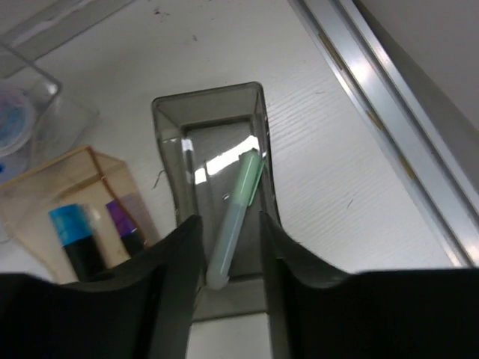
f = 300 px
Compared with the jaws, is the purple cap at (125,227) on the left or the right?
Left, no doubt.
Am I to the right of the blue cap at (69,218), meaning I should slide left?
yes
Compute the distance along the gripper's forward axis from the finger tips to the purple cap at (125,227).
That'd be 50 millimeters.
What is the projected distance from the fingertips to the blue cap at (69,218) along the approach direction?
About 56 millimeters, forward only.
